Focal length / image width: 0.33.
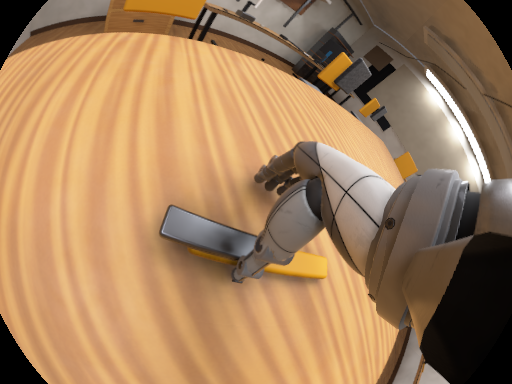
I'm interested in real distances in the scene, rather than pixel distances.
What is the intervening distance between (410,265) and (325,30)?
5.91 metres

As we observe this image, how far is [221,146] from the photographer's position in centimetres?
23.5

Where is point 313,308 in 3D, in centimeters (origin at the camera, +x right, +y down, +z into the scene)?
(8.4, 17.0, 19.9)

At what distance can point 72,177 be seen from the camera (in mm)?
103

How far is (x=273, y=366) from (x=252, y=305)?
0.10 m

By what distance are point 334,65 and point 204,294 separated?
1900 mm

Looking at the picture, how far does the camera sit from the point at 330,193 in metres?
0.07

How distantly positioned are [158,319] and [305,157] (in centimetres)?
18.2

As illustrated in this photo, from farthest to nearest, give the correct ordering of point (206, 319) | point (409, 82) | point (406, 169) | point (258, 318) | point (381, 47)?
1. point (381, 47)
2. point (409, 82)
3. point (406, 169)
4. point (258, 318)
5. point (206, 319)

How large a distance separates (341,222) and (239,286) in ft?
0.48

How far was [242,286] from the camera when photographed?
16.5 cm

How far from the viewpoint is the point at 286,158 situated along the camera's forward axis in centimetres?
15.0

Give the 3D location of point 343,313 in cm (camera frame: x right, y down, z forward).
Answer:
(15.8, 21.9, 22.4)

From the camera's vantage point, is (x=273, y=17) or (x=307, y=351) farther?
(x=273, y=17)

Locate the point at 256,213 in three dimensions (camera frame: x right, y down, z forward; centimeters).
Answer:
(0.1, 2.8, 21.9)

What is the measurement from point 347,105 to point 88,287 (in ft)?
19.92

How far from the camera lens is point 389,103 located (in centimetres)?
333.3

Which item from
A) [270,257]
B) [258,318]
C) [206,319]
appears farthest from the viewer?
[258,318]

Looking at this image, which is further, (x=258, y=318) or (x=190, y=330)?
(x=258, y=318)

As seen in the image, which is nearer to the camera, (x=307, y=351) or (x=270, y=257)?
(x=270, y=257)

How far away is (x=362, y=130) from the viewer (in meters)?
1.14

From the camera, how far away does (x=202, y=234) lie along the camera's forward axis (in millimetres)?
137

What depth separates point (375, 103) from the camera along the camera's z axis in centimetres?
211.3
